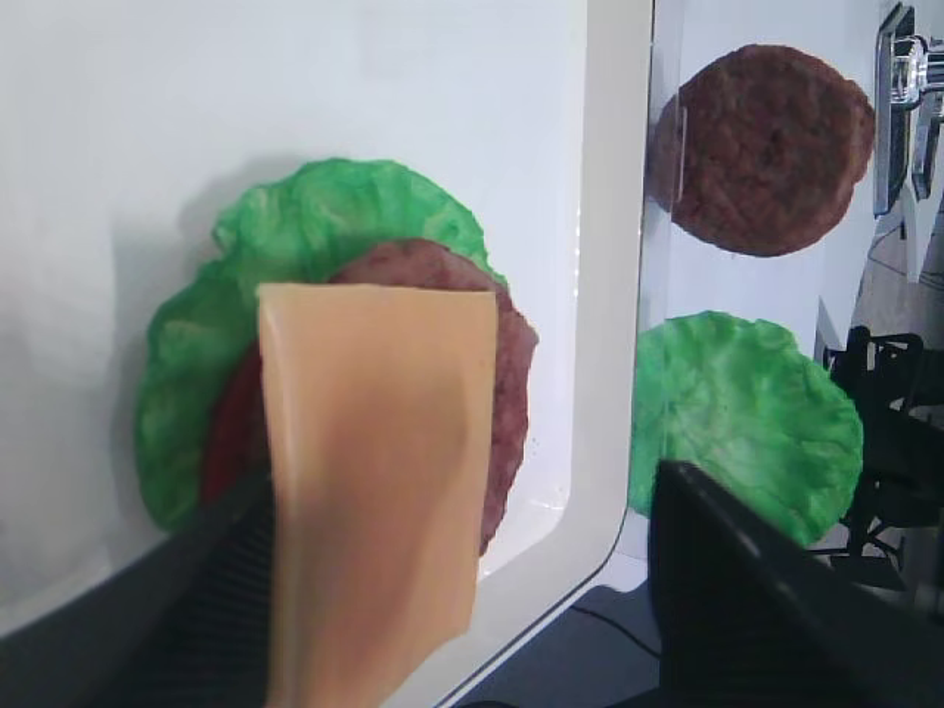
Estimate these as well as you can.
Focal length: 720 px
If someone said the cheese is nearer the camera than the patty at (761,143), would they be right or wrong?
=> Right.
Suppose the cheese was accidentally set down in the patty's spot. To return it, should it go left or right in this view?
=> Left.
Is this statement false or true: the patty is not to the right of the cheese?
=> False.
Assuming the cheese and the patty were identical in real size, which would cover fewer pixels, the cheese or the patty?
=> The patty.
